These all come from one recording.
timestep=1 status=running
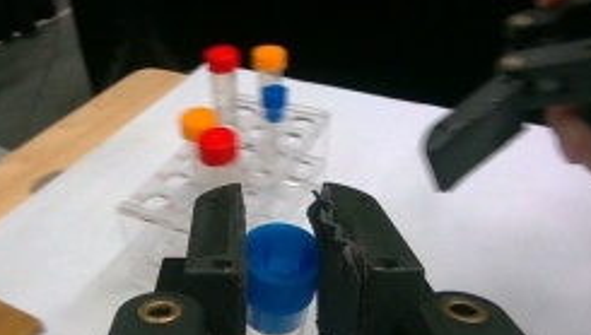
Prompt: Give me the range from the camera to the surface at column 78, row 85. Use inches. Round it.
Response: about 76 inches

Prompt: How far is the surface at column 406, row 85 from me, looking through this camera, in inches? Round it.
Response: about 43 inches

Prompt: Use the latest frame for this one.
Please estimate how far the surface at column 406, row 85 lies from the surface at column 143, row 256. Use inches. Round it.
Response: about 33 inches

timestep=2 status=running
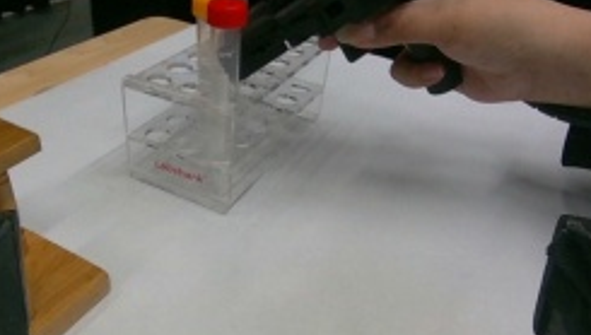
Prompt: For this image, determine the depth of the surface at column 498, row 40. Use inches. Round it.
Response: about 12 inches

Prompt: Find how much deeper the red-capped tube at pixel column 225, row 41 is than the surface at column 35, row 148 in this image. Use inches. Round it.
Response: about 2 inches

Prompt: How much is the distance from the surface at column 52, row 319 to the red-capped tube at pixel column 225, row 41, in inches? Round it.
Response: about 7 inches

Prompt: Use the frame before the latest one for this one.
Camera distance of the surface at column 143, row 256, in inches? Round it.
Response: about 14 inches

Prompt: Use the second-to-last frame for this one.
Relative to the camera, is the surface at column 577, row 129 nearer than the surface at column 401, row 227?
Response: yes

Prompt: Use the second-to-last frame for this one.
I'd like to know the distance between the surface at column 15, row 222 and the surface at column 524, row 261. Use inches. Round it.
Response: about 15 inches

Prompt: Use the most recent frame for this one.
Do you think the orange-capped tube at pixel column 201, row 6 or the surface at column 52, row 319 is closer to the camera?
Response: the surface at column 52, row 319

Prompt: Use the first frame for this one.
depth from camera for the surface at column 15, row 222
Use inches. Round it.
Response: about 15 inches

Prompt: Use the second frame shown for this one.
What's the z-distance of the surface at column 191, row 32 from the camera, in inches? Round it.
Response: about 24 inches

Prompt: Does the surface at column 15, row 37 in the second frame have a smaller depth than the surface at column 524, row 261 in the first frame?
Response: no

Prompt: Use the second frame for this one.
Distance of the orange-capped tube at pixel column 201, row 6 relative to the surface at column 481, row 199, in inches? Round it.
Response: about 9 inches

